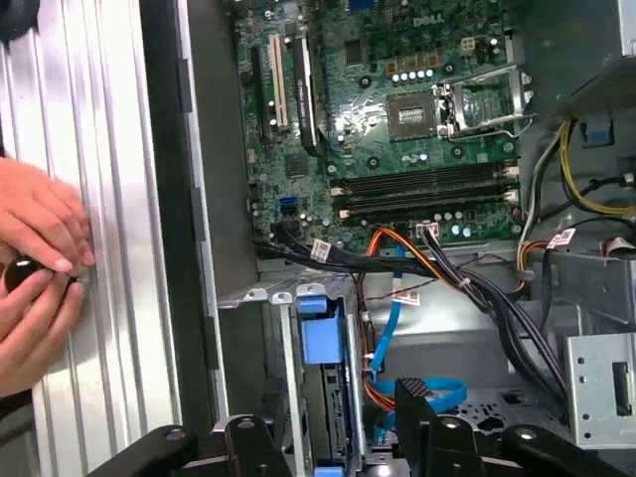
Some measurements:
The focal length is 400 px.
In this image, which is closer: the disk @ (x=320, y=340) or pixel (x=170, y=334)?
The disk @ (x=320, y=340) is nearer the lens.
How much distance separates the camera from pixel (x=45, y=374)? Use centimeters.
Its depth is about 41.2 centimeters.
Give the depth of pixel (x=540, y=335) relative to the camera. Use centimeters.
Roughly 26.7 centimeters.
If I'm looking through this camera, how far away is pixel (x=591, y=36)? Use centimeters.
22.8 centimeters or so.
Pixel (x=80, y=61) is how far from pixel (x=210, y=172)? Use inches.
It's about 11.8 inches.
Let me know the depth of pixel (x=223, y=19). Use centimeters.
Around 34.1 centimeters.
